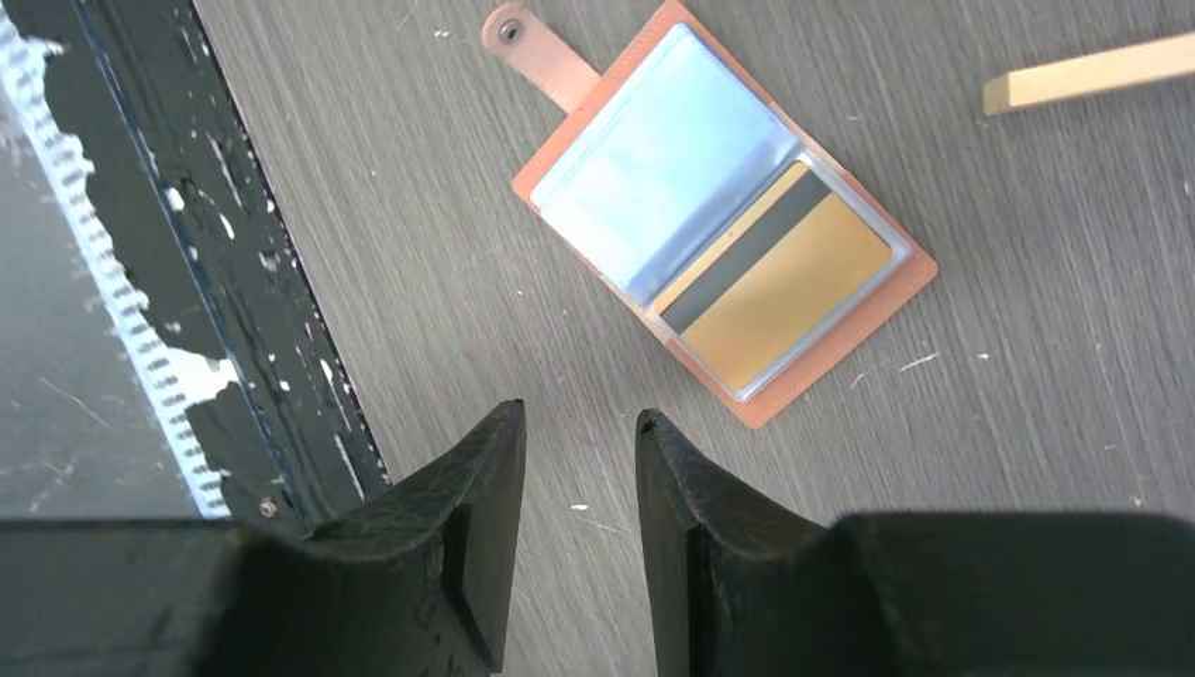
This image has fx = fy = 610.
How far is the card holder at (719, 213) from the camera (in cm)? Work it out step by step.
Actual size: about 10.2 cm
Edges: (588, 265), (767, 93)
Apparent size = sqrt((767 - 588)^2 + (265 - 93)^2) = 248 px
Depth = focal length * actual size / apparent size = 610 * 10.2 / 248 = 25.1 cm
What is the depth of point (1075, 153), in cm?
23.2
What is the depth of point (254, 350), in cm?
33.0
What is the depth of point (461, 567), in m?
0.077
